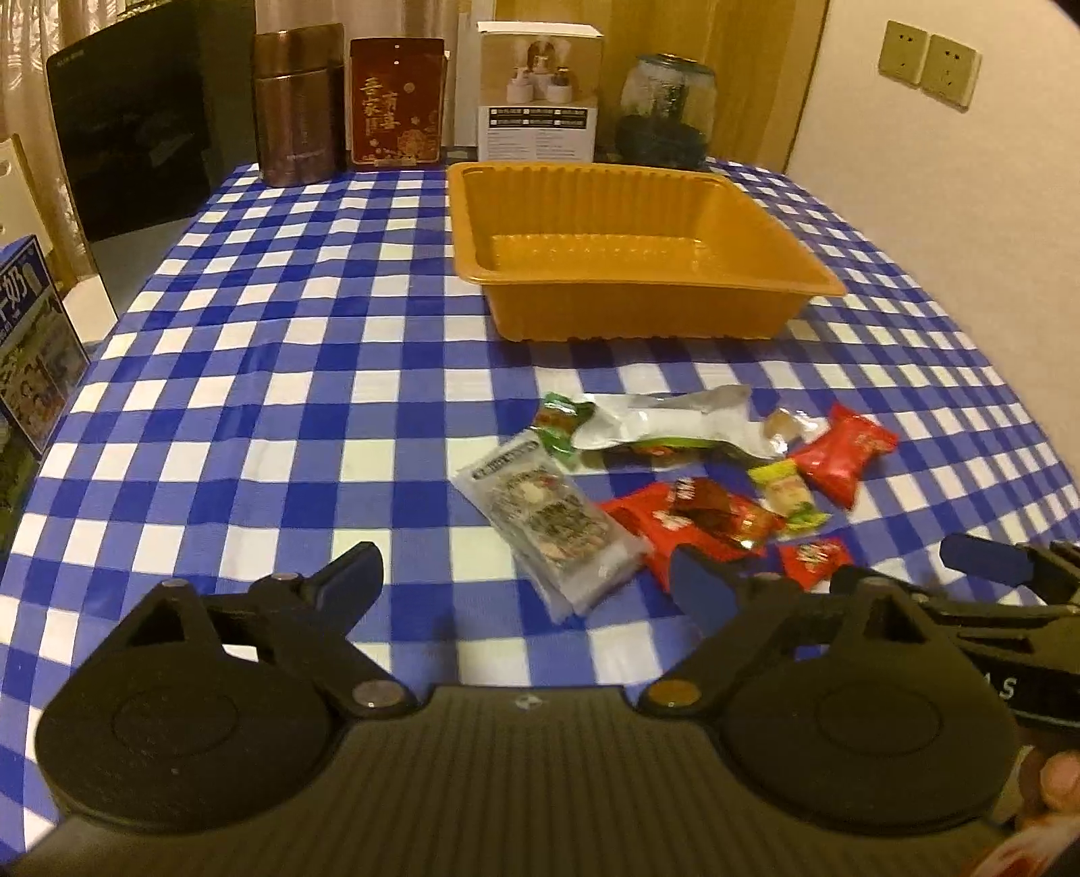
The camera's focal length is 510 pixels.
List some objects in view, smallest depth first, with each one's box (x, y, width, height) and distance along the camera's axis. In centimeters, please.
- white snack packet: [452, 430, 195, 193]; 20.6 cm
- red candy wrapper: [778, 538, 75, 52]; 21.1 cm
- red candy wrapper: [601, 482, 146, 110]; 21.6 cm
- yellow candy packet: [749, 459, 81, 76]; 24.5 cm
- red candy wrapper: [790, 403, 108, 106]; 24.9 cm
- clear plastic food packet: [762, 407, 67, 50]; 27.9 cm
- brown metal canister: [252, 24, 94, 163]; 41.3 cm
- orange plastic tray: [448, 163, 398, 178]; 42.3 cm
- white cardboard box: [477, 22, 125, 140]; 45.3 cm
- glass jar: [616, 54, 100, 115]; 50.0 cm

